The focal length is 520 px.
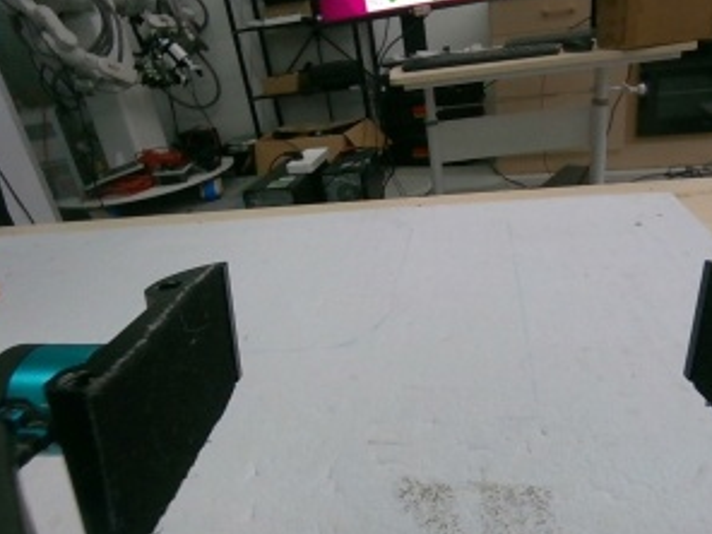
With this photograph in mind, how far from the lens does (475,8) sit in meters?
2.537

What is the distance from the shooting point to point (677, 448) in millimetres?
169

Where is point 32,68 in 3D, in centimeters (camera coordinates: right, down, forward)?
(-162.4, -100.3, 278.9)

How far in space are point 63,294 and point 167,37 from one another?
286.5 cm

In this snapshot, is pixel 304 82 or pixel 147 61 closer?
pixel 147 61

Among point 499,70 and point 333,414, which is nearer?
point 333,414

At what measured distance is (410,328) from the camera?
10.46 inches

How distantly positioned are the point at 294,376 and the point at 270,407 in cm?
2.1

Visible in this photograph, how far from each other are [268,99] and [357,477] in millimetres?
3339

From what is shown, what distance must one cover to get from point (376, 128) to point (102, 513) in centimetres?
288.1

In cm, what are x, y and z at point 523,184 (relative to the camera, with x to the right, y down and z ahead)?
(80.0, -39.6, 243.3)

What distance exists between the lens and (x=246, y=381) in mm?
250

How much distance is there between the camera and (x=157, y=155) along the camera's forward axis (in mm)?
2920

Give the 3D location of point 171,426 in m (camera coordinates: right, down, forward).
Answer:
(-0.026, 0.023, 0.078)

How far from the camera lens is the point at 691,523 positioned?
144mm

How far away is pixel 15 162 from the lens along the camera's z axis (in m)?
2.074

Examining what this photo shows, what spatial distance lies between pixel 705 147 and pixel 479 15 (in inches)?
49.16

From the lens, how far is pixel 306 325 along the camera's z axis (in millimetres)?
287

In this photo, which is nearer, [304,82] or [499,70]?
[499,70]

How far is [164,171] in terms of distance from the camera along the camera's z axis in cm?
291.9

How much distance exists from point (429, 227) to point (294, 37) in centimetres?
313.6

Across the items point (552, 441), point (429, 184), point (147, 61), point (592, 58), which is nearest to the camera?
point (552, 441)

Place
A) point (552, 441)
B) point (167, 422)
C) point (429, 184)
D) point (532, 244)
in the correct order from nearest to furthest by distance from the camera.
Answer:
point (167, 422)
point (552, 441)
point (532, 244)
point (429, 184)
